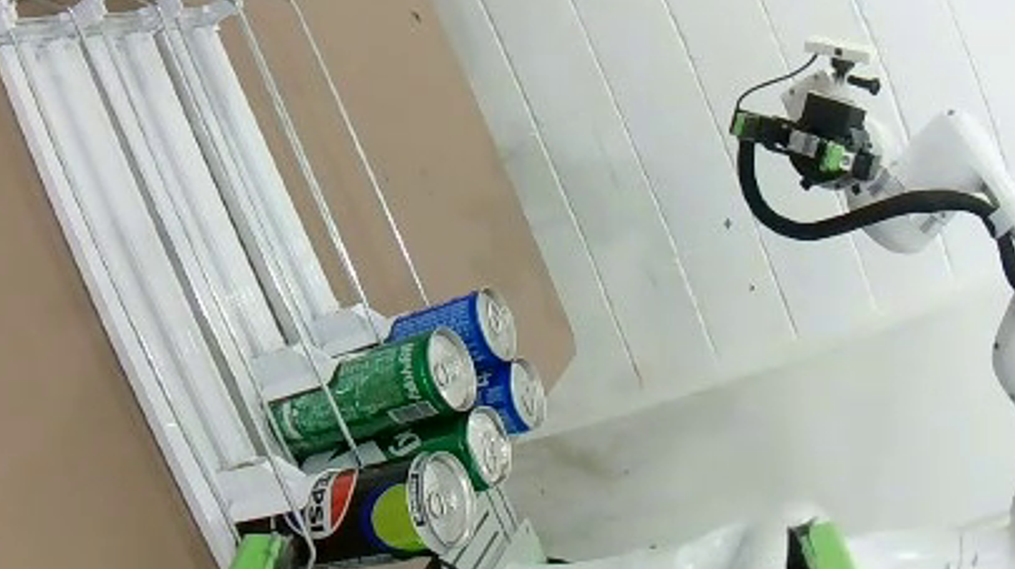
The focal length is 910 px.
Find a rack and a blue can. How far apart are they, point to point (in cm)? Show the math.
Rack: at (226, 319), depth ≈ 57.6 cm
Blue can: at (512, 387), depth ≈ 59.2 cm
Gap in the image plane ≈ 19.1 cm
Depth gap = 59.2 - 57.6 = 1.6 cm
Distance = sqrt(gap in the image plane^2 + depth gap^2) = sqrt(19.1^2 + 1.6^2) = 19.2 cm
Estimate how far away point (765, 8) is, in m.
1.728
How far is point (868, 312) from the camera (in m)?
1.783
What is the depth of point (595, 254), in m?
2.034
